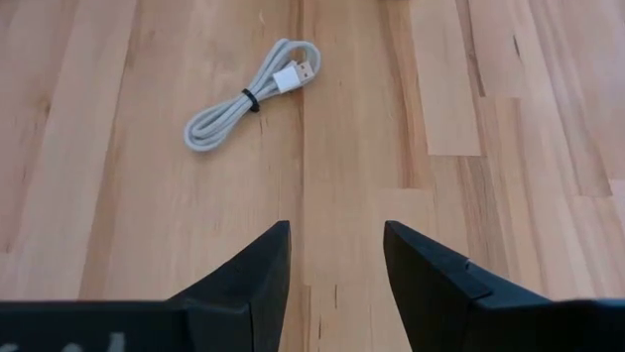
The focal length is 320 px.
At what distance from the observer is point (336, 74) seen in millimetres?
256

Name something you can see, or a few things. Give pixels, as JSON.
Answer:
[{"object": "silver-white cable", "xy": [249, 96]}]

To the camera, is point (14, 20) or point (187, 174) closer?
point (187, 174)

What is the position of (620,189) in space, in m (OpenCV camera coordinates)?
(0.234, 0.011, 0.242)

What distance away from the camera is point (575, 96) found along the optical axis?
0.265 m

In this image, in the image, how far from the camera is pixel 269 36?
26.3cm

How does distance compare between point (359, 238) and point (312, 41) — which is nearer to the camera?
point (359, 238)

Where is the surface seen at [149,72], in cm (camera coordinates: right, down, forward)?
(-12.5, -7.9, 24.6)

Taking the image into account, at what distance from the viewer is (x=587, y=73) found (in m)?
0.272

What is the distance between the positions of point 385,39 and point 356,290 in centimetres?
20.1

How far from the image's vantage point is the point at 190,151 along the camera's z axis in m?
0.229

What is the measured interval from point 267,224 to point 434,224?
0.116 meters

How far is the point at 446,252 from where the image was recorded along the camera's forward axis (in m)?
0.081

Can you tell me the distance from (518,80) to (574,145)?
6.7 cm

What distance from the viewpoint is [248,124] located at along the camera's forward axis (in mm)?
238

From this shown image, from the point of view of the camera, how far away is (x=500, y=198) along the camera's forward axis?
0.234 meters

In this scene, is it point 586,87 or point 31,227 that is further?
point 586,87

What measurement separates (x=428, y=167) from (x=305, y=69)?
4.57 inches
